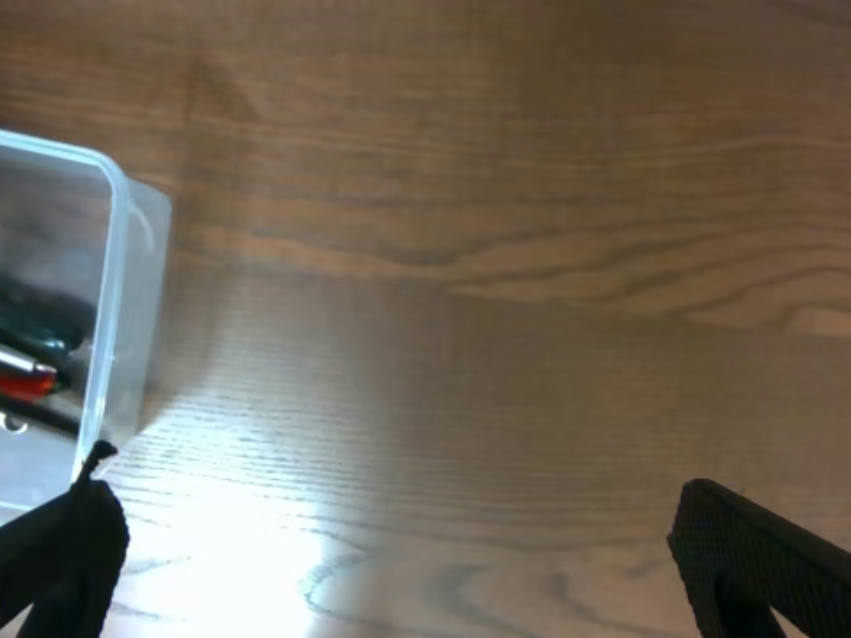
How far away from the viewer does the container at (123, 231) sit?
about 256 mm
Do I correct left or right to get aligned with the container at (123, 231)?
left
